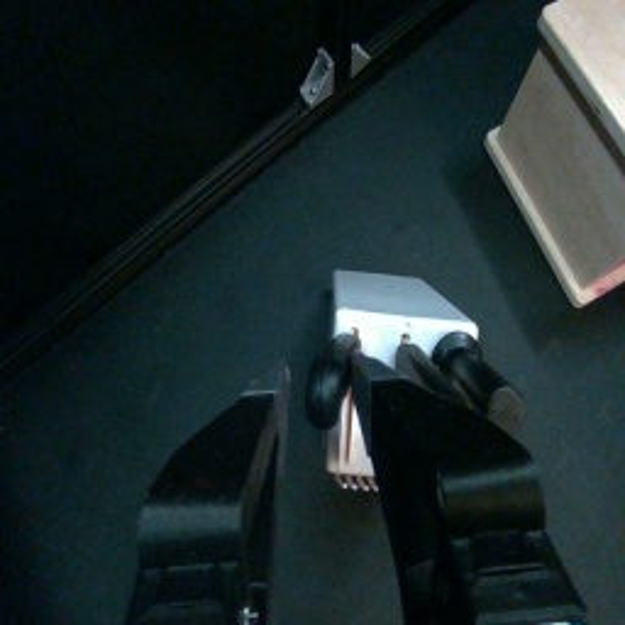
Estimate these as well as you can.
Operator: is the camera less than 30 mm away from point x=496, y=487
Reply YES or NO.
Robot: NO.
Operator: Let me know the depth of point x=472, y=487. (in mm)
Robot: 72 mm.
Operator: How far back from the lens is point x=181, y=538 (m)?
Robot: 0.069 m.
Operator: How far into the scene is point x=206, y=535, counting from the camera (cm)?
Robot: 7.0 cm.
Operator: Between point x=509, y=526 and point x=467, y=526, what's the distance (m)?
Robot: 0.008 m.
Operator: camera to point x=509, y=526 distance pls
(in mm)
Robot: 71 mm.
